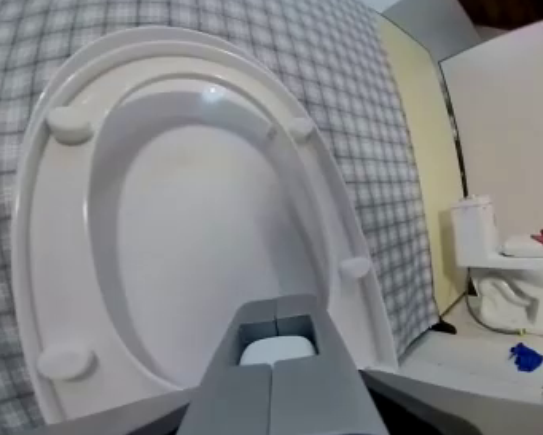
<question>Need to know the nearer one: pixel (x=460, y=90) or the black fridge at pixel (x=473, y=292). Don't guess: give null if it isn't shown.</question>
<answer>null</answer>
